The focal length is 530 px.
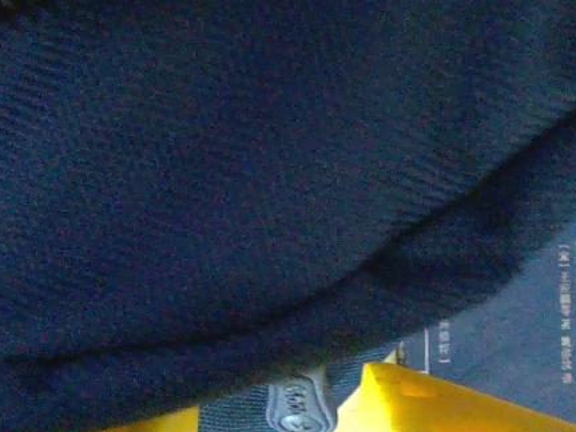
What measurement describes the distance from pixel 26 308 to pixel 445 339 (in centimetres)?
20.0

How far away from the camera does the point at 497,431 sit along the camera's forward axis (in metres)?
0.067

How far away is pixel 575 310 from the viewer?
244 mm

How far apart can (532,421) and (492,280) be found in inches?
0.92

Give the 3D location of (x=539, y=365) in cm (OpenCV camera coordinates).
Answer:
(11.2, 6.7, 24.0)

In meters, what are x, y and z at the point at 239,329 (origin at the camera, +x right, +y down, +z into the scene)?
(-0.005, 0.013, 0.060)

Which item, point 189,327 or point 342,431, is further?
point 342,431

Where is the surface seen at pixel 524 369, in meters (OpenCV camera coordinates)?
(0.105, 0.068, 0.238)

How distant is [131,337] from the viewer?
0.059 meters

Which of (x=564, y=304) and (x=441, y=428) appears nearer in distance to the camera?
(x=441, y=428)

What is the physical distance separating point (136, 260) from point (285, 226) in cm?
1.6

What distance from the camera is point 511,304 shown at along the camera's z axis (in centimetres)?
23.8

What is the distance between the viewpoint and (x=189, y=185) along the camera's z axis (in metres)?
0.055

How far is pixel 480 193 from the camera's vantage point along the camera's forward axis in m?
0.059

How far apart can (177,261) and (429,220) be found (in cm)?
2.8

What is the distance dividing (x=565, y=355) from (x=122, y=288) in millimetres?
242

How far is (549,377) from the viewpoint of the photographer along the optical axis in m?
0.241

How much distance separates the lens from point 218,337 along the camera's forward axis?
0.196ft

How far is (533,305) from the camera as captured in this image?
0.790 feet

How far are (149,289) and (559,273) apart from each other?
23.4cm

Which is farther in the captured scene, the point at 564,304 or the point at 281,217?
the point at 564,304
